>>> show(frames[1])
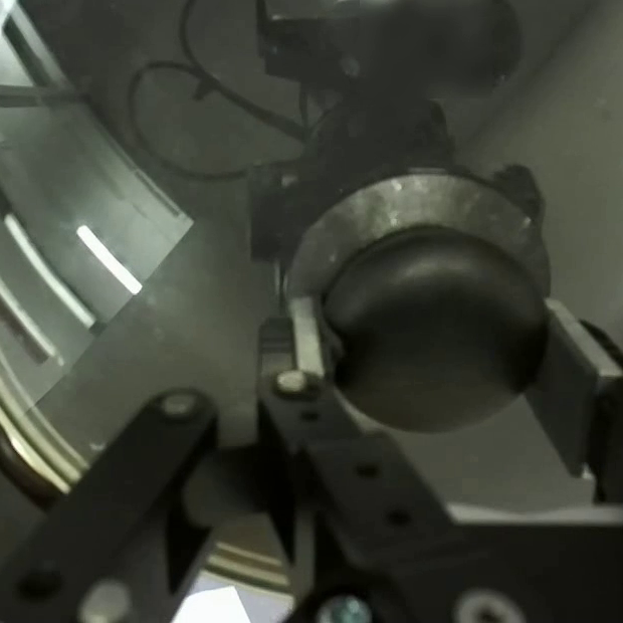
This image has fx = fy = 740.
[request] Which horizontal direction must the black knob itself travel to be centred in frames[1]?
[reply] left
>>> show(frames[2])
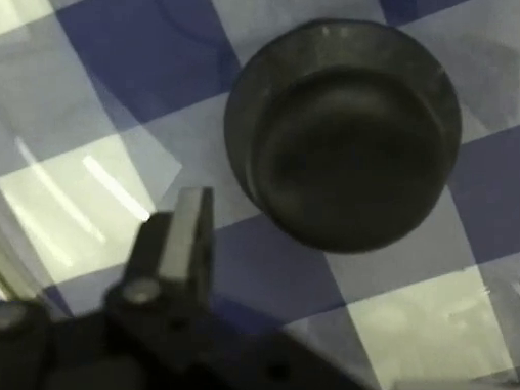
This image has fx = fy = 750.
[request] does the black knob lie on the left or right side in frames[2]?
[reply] right
